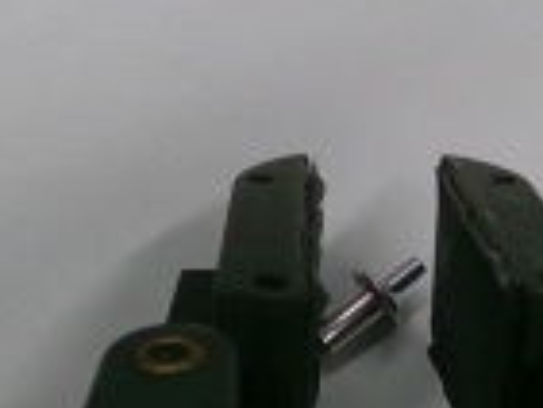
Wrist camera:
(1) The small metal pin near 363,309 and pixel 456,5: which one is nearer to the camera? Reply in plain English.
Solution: Closer: the small metal pin near 363,309
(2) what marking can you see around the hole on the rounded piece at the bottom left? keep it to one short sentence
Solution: there's a brass-coloured ring around the hole.
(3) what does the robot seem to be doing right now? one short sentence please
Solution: it seems to be picking up or letting go of a small part with its open gripper.
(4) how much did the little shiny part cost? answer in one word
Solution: unknown
